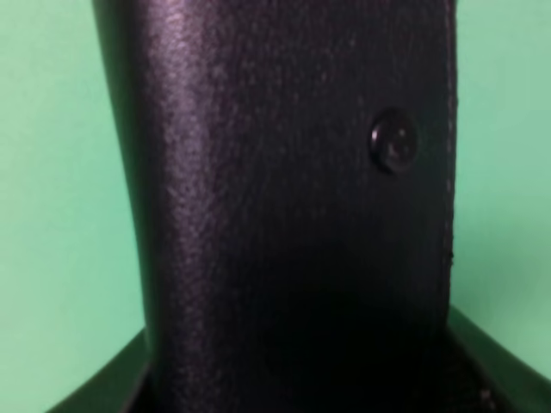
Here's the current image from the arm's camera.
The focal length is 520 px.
Can you tell if the point at (x=91, y=322) is more than 37 cm away from the camera?
A. No
B. Yes
Answer: A.
distance from camera to the point at (x=58, y=22)?
A. 18 cm
B. 9 cm
Answer: A.
In this photo, does the point at (x=505, y=101) lie less than 30 cm from the point the shot was taken from?
A. Yes
B. No
Answer: A.
Where along the depth axis is the point at (x=279, y=237), counting from the camera?
A. 7 cm
B. 4 cm
Answer: A.
